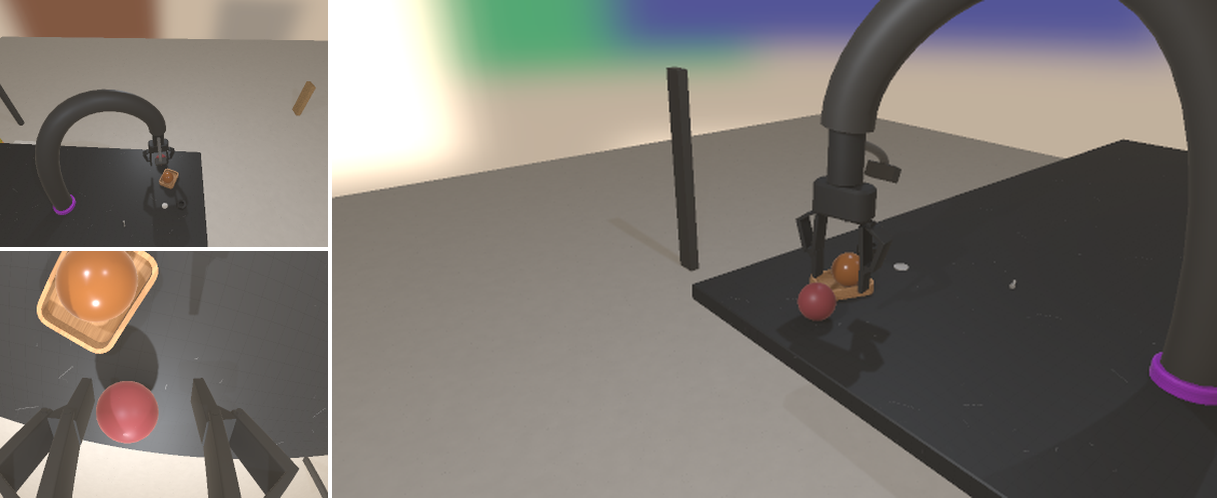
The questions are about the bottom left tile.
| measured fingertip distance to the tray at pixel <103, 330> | 65 mm |
